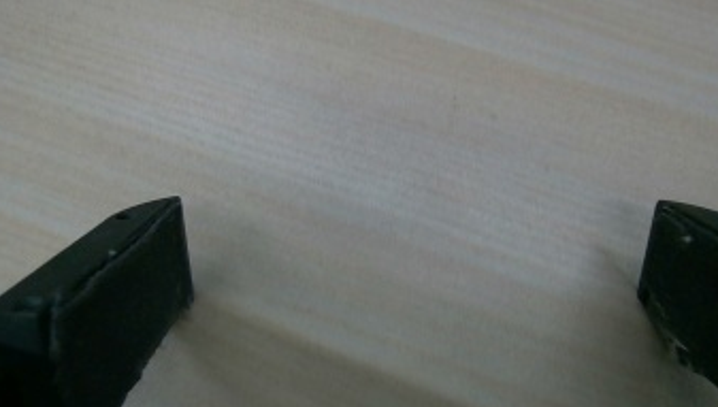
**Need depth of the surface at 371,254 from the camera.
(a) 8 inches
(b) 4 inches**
b

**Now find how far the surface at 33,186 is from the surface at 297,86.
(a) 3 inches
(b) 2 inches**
a

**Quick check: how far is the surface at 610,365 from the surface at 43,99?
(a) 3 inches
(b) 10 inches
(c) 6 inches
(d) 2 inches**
c

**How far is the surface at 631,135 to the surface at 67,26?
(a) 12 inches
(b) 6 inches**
b

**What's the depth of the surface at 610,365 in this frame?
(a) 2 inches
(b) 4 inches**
b

